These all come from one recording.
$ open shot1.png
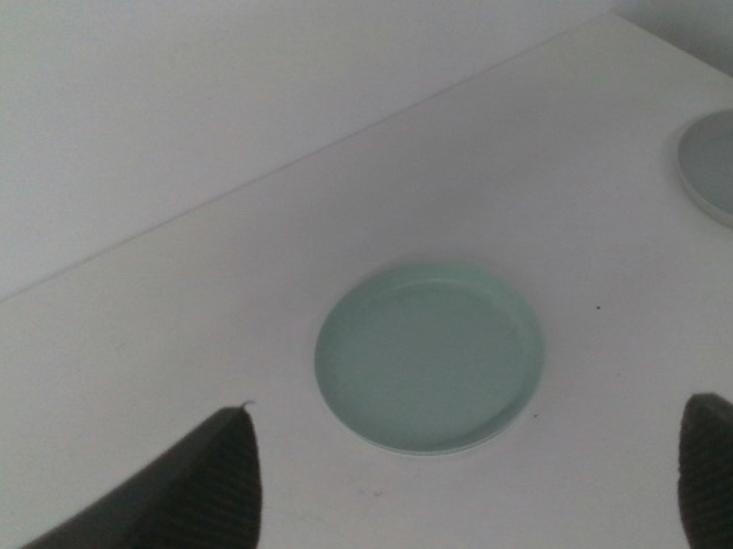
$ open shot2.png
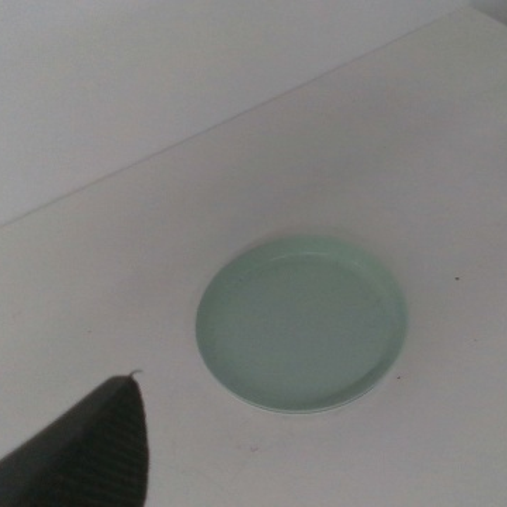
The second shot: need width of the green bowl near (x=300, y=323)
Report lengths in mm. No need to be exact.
roughly 185 mm

